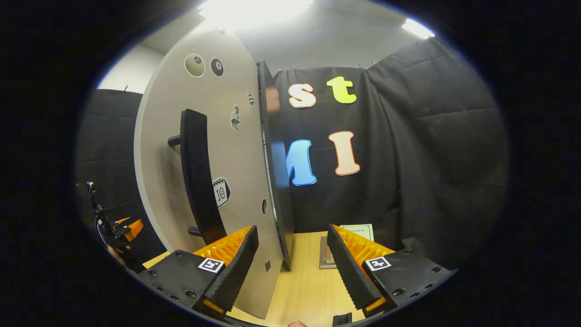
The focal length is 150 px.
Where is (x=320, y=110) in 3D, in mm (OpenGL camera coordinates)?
(185, 401, -837)

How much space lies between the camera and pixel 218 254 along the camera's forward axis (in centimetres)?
7.9

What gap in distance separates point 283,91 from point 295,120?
0.898 ft

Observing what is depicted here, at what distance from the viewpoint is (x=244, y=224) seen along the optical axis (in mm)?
229

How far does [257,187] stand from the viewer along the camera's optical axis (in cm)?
31.8

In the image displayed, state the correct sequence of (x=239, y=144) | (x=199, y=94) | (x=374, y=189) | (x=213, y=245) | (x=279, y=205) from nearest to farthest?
1. (x=213, y=245)
2. (x=199, y=94)
3. (x=239, y=144)
4. (x=279, y=205)
5. (x=374, y=189)

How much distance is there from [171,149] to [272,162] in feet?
0.928

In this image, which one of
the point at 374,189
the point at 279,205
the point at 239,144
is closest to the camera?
the point at 239,144

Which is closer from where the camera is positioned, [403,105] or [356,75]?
[403,105]

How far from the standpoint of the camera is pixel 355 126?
0.794 m

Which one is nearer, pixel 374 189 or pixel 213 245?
pixel 213 245

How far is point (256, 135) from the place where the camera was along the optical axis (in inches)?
13.44

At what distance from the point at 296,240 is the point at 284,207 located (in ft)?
1.217

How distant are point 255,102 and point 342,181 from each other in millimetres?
664

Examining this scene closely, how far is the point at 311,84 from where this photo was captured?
85.3cm

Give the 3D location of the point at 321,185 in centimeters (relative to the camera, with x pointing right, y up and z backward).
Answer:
(17.4, -12.5, -81.3)

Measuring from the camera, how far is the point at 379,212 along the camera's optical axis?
0.718 metres

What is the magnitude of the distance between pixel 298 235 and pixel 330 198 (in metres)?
0.308

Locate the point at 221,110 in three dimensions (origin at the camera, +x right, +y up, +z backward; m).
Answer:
(-0.113, 0.102, -0.196)

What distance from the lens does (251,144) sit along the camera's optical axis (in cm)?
30.8

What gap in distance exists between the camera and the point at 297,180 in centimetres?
82.5

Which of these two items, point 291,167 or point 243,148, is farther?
point 291,167

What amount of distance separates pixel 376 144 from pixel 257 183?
750mm
